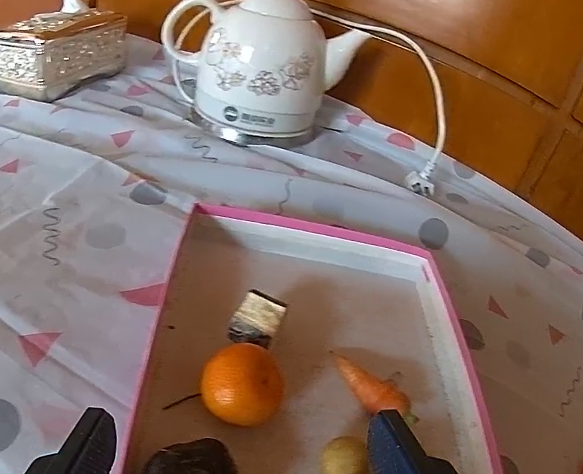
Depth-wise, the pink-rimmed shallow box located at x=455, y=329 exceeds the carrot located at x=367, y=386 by 4 cm.
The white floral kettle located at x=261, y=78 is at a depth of 42 cm.
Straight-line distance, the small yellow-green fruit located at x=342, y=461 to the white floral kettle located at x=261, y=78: 36 cm.
